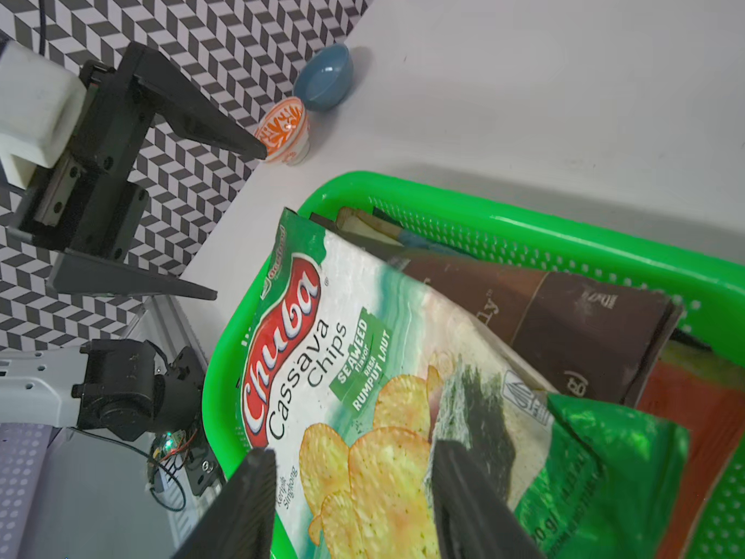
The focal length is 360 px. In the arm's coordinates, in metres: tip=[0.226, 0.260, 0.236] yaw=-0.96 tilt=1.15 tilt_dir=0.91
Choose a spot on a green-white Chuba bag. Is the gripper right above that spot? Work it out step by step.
Green-white Chuba bag: pixel (347, 376)
Spot straight below the gripper: (513, 492)
Offset right in the image: about -0.056 m
Offset up in the image: about 0.051 m
Image right, in the arm's axes = (cos(yaw), sin(yaw)) = (cos(-0.96), sin(-0.96)) = (0.574, -0.819)
Image up, in the arm's axes = (-sin(yaw), cos(yaw)) = (0.819, 0.574)
Move = offset right * image right + offset up * image up = -0.056 * (0.574, -0.819) + 0.051 * (0.819, 0.574) = (0.010, 0.075) m
Target = tip + move = (0.226, 0.260) + (0.010, 0.075) = (0.236, 0.335) m
Length of the move = sqrt(0.010^2 + 0.075^2) = 0.076 m
Lined up (within 0.02 m)? 0.076 >= 0.02, so no
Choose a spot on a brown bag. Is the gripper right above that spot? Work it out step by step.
Brown bag: pixel (572, 326)
Spot straight below the gripper: (513, 492)
Offset right in the image: about 0.064 m
Offset up in the image: about 0.059 m
Image right, in the arm's axes = (cos(yaw), sin(yaw)) = (cos(-0.96), sin(-0.96)) = (0.574, -0.819)
Image up, in the arm's axes = (-sin(yaw), cos(yaw)) = (0.819, 0.574)
Move = offset right * image right + offset up * image up = 0.064 * (0.574, -0.819) + 0.059 * (0.819, 0.574) = (0.085, -0.019) m
Target = tip + move = (0.226, 0.260) + (0.085, -0.019) = (0.311, 0.241) m
Length of the move = sqrt(0.085^2 + (-0.019)^2) = 0.087 m
Lined up (within 0.02 m)? 0.087 >= 0.02, so no
